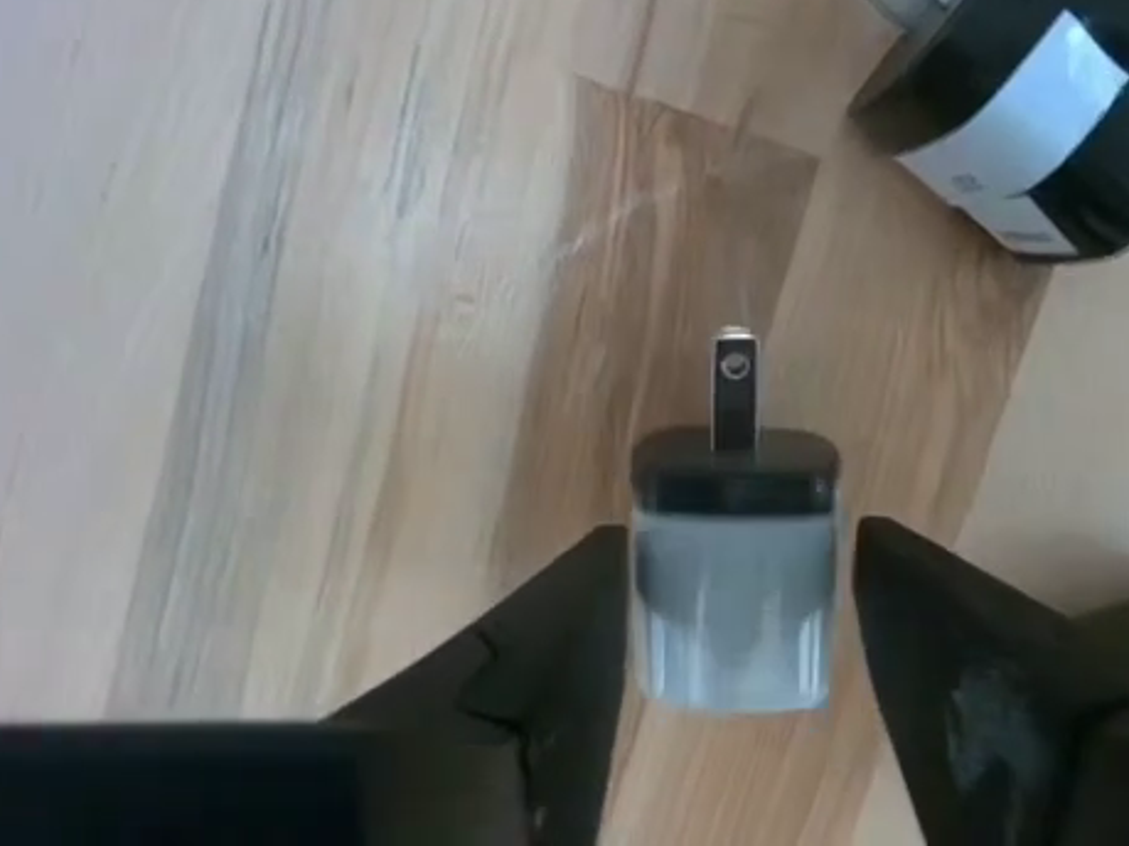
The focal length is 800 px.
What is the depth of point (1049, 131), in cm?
9.9
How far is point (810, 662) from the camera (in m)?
0.105
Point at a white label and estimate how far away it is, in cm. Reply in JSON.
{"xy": [1053, 94], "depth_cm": 9.8}
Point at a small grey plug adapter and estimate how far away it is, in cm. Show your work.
Pixel: (734, 586)
Edges: (633, 520), (837, 520)
Span in the image = 837 − 633 = 204 px
Physical span ≈ 2.7 cm
Depth = focal length × physical span ÷ span in the image = 800 × 2.7 ÷ 204 = 10.6 cm
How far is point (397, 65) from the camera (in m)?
0.122
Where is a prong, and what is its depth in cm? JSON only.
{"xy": [734, 389], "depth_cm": 11.0}
